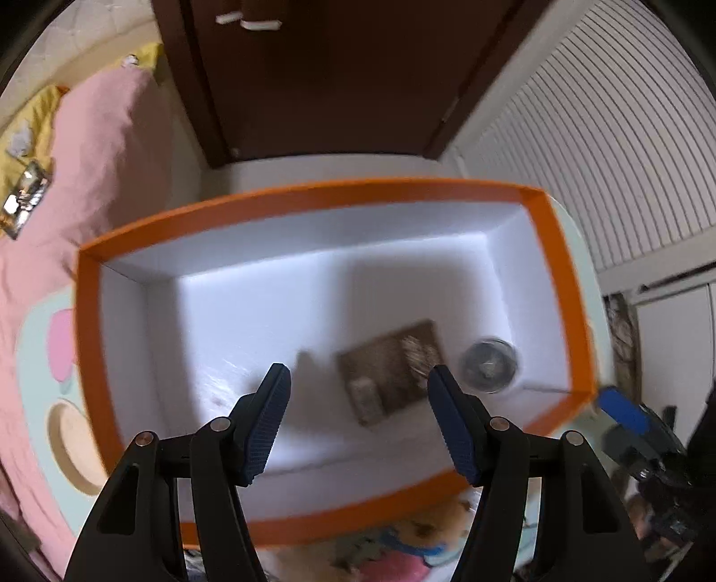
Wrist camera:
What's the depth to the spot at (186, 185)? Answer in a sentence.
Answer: The spot at (186, 185) lies at roughly 60.7 cm from the camera.
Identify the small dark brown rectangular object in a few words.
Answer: a small packet
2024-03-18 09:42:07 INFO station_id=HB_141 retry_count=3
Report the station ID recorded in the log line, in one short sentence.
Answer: The station ID is HB_141.
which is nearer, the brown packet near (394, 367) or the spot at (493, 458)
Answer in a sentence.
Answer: Comparing how far the brown packet near (394, 367) and the spot at (493, 458) are from the camera, the nearer is the spot at (493, 458).
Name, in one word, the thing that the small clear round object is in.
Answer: Tray
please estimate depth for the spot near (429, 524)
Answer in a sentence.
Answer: In this image, the depth of the spot near (429, 524) is roughly 14.0 cm.
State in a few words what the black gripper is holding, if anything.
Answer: nothing
